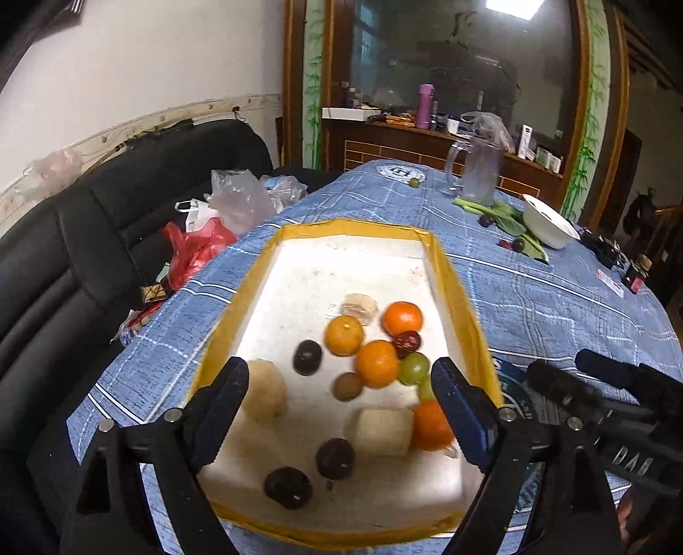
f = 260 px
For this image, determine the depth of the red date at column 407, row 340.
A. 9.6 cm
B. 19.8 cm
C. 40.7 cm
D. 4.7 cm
B
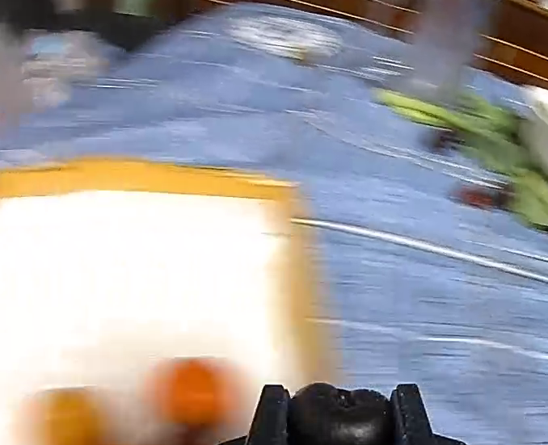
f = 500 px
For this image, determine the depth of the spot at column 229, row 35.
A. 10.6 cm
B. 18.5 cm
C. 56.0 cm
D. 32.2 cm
C
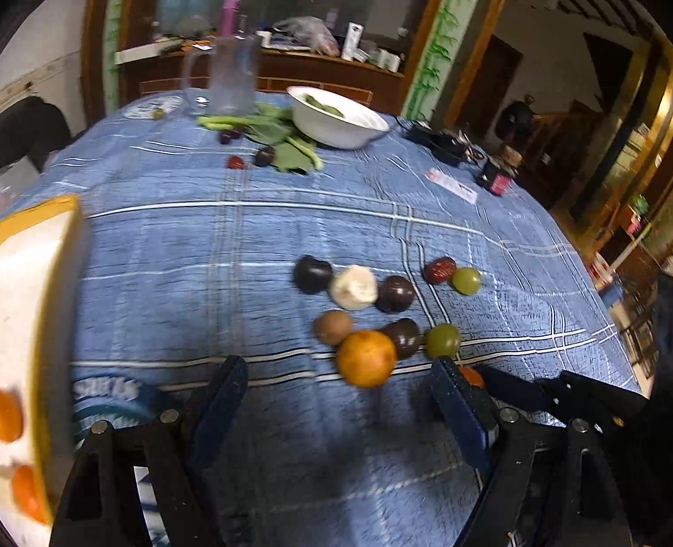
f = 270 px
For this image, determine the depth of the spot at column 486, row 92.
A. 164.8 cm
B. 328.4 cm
B
